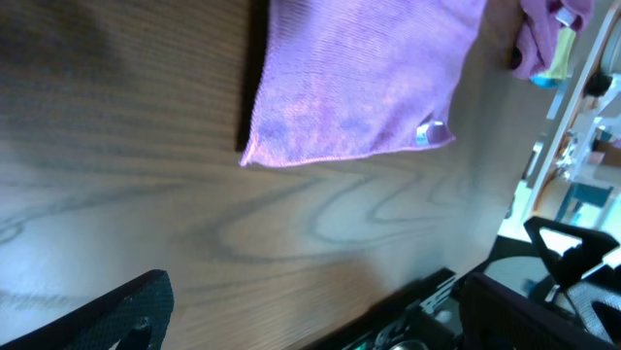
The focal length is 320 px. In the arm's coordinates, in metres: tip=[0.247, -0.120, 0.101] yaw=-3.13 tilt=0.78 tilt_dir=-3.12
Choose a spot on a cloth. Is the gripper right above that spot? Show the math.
Cloth: pixel (365, 57)
Going straight down, the gripper lands at: (157, 169)
Error right in the image: about 0.169 m
Error up in the image: about 0.049 m
Image right, in the arm's axes = (cos(yaw), sin(yaw)) = (cos(-3.13), sin(-3.13)) = (-1.000, -0.012)
Image up, in the arm's axes = (-sin(yaw), cos(yaw)) = (0.012, -1.000)
Move = error right * image right + error up * image up = 0.169 * (-1.000, -0.012) + 0.049 * (0.012, -1.000) = (-0.168, -0.051) m
New position = tip + move = (0.247, -0.120) + (-0.168, -0.051) = (0.079, -0.171) m
Length of the move = sqrt((-0.168)^2 + (-0.051)^2) = 0.176 m
Lined up (within 0.02 m)? 0.176 >= 0.02, so no
